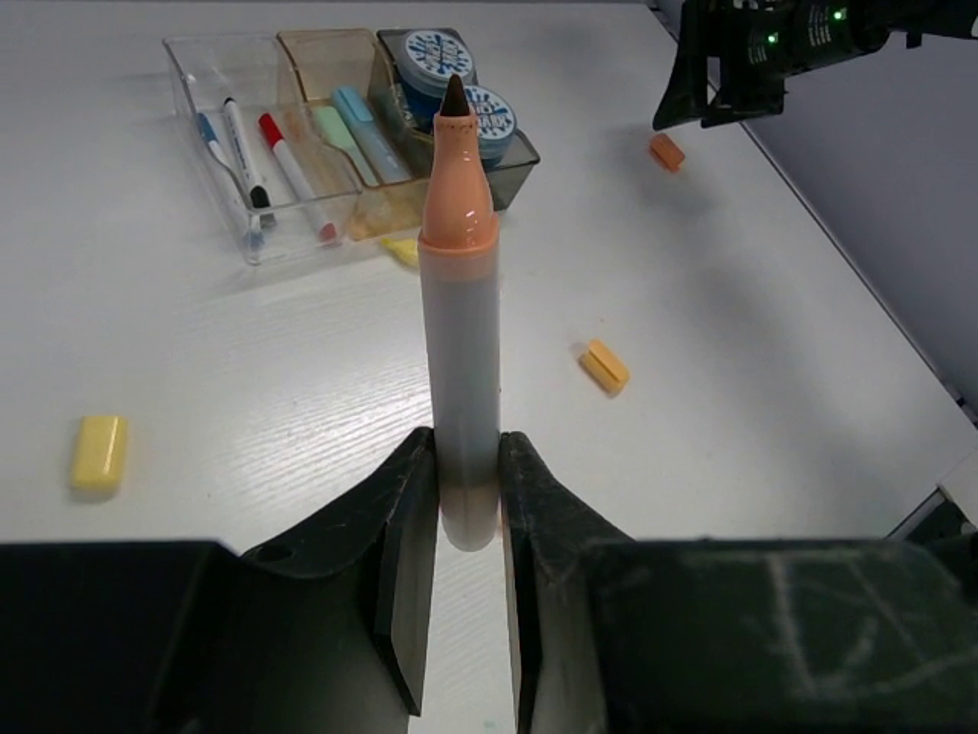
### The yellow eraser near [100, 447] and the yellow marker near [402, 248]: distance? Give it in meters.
0.251m

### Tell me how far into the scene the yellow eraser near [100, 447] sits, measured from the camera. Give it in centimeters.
32.7cm

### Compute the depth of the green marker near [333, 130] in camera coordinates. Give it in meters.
0.494m

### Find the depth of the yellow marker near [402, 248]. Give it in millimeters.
476mm

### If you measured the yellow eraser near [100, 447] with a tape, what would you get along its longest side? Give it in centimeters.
4.1cm

